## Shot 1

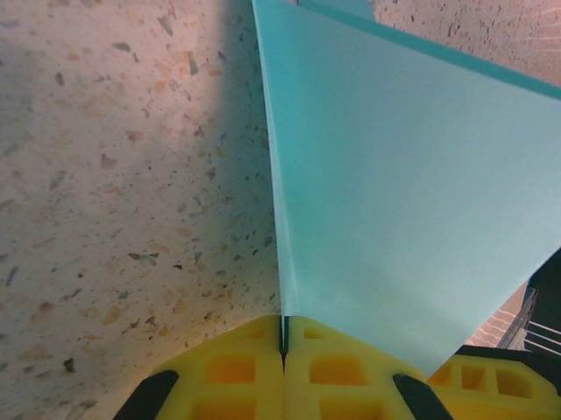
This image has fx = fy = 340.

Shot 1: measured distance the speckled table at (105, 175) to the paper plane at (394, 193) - 2.8 inches.
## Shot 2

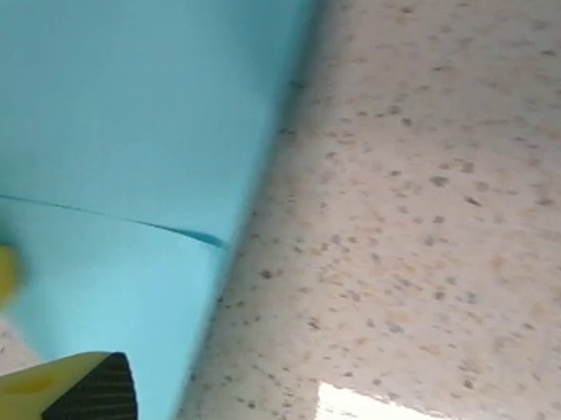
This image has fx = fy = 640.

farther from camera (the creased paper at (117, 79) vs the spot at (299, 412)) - The spot at (299, 412).
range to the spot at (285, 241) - 8.7 inches.
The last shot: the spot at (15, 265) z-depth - 7.7 inches.
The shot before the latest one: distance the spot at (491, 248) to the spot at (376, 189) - 1.5 inches.
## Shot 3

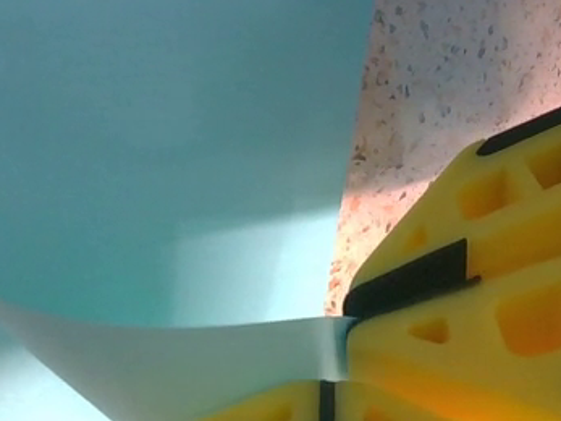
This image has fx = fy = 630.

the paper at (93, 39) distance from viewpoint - 3.8 inches.
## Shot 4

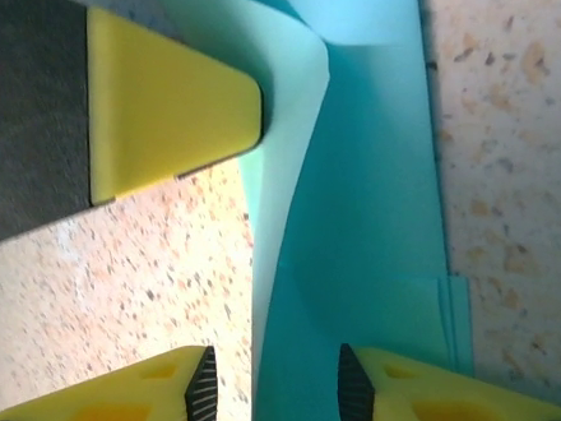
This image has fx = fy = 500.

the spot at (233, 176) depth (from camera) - 5.0 inches.
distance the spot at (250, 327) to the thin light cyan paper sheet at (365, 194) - 2.0 inches.
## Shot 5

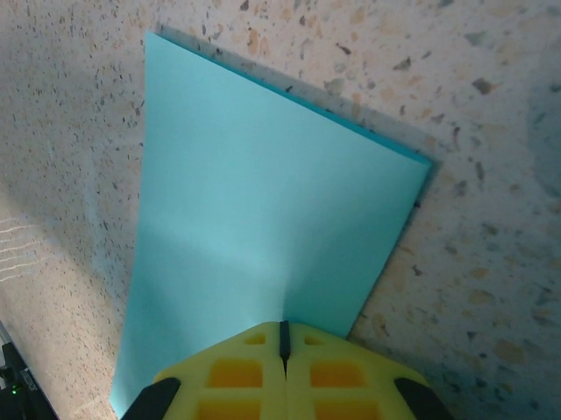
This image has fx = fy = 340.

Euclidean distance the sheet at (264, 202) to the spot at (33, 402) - 18.1 inches.
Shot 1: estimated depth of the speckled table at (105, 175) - 2.6 inches.
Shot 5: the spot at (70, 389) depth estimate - 11.4 inches.
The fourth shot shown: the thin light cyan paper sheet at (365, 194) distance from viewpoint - 3.8 inches.
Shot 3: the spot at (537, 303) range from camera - 3.3 inches.
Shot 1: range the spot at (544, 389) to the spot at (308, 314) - 3.2 inches.
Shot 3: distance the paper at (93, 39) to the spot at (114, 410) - 2.3 inches.
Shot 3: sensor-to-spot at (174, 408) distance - 3.9 inches.
